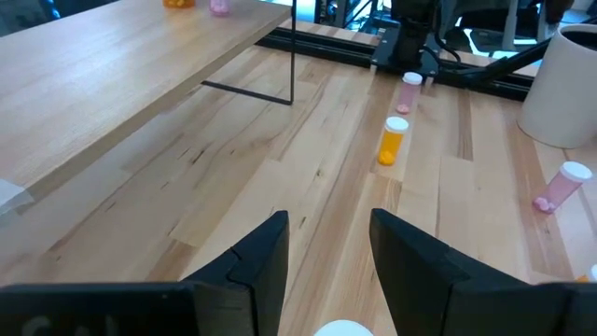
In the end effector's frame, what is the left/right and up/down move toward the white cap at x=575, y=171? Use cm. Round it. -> right 29, down 6
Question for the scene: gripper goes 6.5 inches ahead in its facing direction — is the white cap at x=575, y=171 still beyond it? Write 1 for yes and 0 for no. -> 1
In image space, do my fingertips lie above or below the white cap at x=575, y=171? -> below
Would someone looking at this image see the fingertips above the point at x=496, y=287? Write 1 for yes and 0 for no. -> 1
